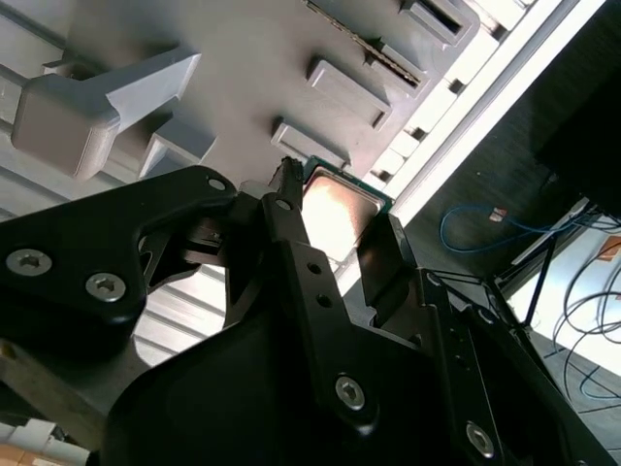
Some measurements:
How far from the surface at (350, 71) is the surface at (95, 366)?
0.236 m.
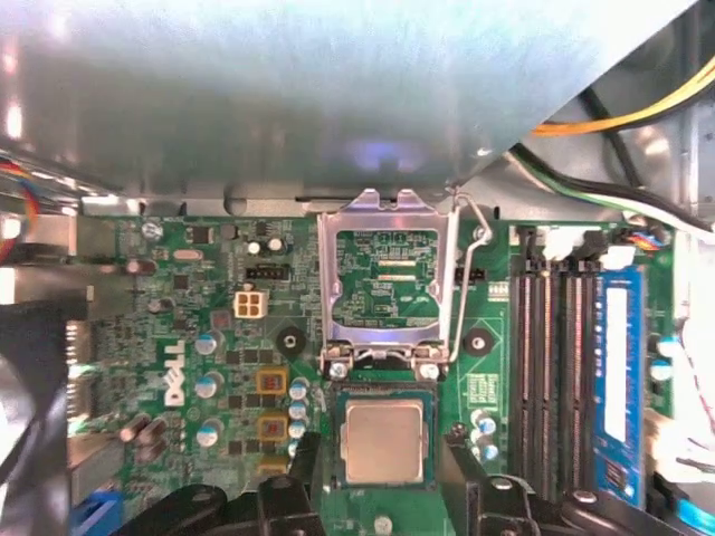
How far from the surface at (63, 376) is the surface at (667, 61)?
0.255 m.
